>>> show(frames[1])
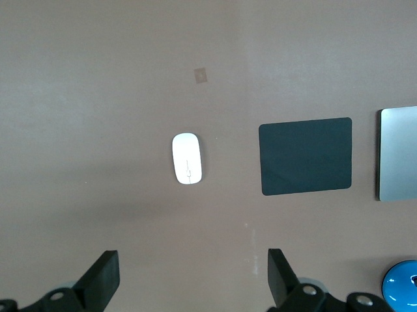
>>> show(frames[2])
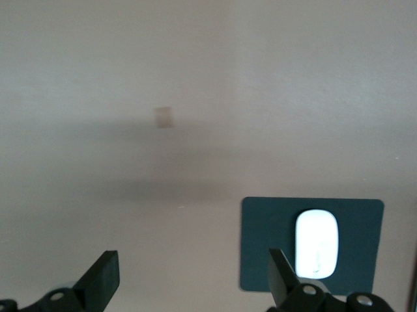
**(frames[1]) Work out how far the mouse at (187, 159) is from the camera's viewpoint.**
The mouse at (187, 159) sits about 54.8 centimetres away.

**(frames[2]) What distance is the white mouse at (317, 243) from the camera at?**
I'd estimate 36.1 centimetres.

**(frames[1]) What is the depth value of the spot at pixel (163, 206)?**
About 57.5 centimetres.

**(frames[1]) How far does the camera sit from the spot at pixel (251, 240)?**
It's about 59.1 centimetres away.

